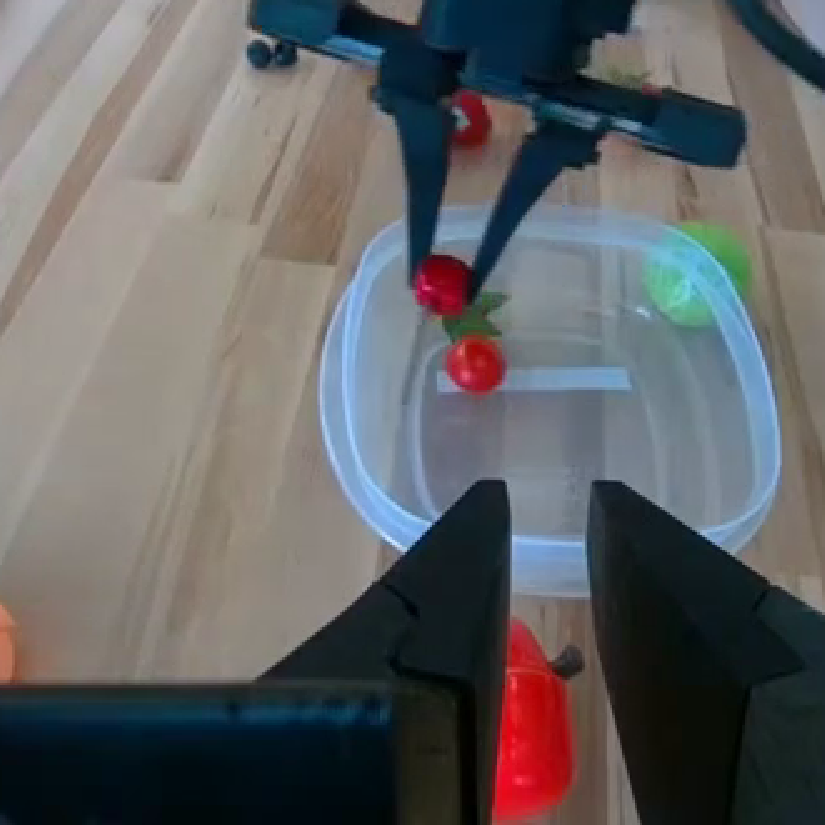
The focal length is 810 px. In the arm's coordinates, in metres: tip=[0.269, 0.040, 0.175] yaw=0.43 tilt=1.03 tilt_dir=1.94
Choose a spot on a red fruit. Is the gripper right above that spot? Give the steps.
Red fruit: pixel (526, 723)
Going straight down, the gripper lands at: (465, 815)
Error right in the picture: about 0.017 m
Error up in the picture: about 0.020 m
Picture right, in the arm's axes = (cos(yaw), sin(yaw)) = (cos(0.43), sin(0.43)) = (0.909, 0.417)
Picture up, in the arm's axes = (-sin(yaw), cos(yaw)) = (-0.417, 0.909)
Move = error right * picture right + error up * picture up = 0.017 * (0.909, 0.417) + 0.020 * (-0.417, 0.909) = (0.007, 0.025) m
Target = tip + move = (0.269, 0.040) + (0.007, 0.025) = (0.276, 0.065) m
Length of the move = sqrt(0.007^2 + 0.025^2) = 0.026 m
Lined up (within 0.02 m)? 0.026 >= 0.02, so no
